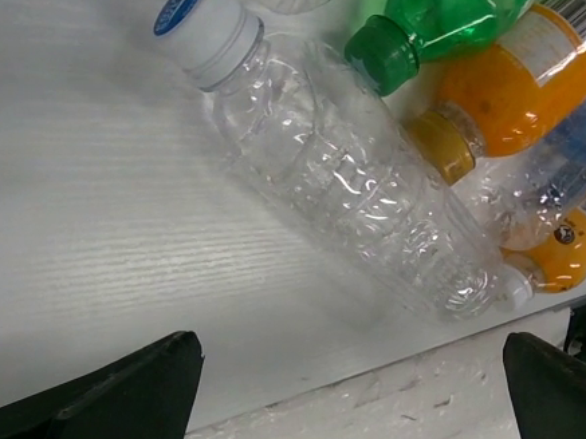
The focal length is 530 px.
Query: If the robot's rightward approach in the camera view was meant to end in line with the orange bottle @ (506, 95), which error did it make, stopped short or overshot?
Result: stopped short
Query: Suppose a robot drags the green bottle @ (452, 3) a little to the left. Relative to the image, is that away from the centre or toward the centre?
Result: toward the centre
